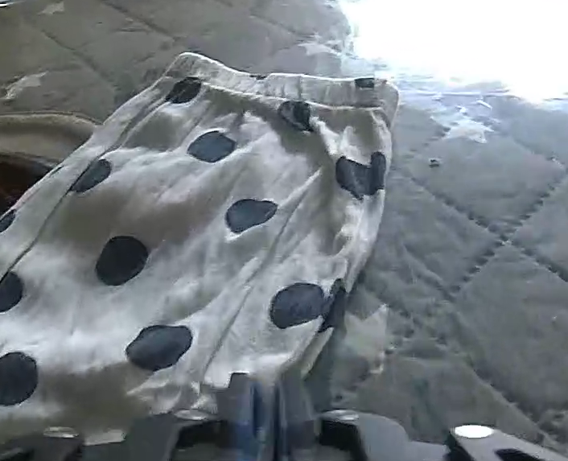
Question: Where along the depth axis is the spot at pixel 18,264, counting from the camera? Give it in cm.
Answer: 22.0

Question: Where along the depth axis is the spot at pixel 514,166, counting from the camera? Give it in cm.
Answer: 23.3

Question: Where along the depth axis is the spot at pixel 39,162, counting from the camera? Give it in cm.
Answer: 26.9

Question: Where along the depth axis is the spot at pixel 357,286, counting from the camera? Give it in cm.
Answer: 19.8

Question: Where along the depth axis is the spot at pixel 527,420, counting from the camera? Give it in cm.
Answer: 15.7

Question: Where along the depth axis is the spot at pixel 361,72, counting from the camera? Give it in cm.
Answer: 29.1

